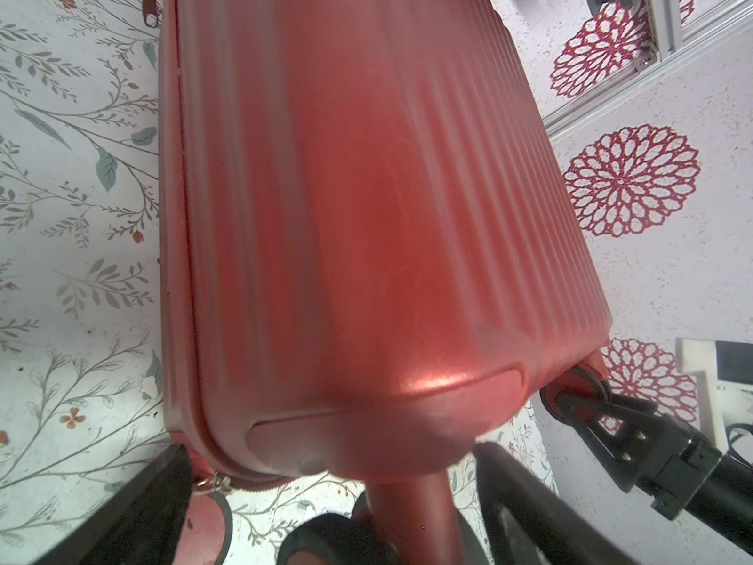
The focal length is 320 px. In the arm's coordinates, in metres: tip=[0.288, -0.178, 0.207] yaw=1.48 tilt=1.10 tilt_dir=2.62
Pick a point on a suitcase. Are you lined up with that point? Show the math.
Suitcase: pixel (384, 291)
Going straight down, the gripper lands at: (172, 456)
Error right in the image: about -0.013 m (measured in the arm's xy plane; from this camera angle, the point appears right of the landing spot)
Error up in the image: about 0.036 m
Image right, in the arm's axes = (cos(yaw), sin(yaw)) = (cos(1.48), sin(1.48)) = (0.091, 0.996)
Image up, in the arm's axes = (-sin(yaw), cos(yaw)) = (-0.996, 0.091)
Move = error right * image right + error up * image up = -0.013 * (0.091, 0.996) + 0.036 * (-0.996, 0.091) = (-0.037, -0.010) m
Target = tip + move = (0.288, -0.178) + (-0.037, -0.010) = (0.251, -0.188) m
Distance to move = sqrt((-0.037)^2 + (-0.010)^2) = 0.038 m
Lined up (within 0.02 m)? 0.038 >= 0.02, so no
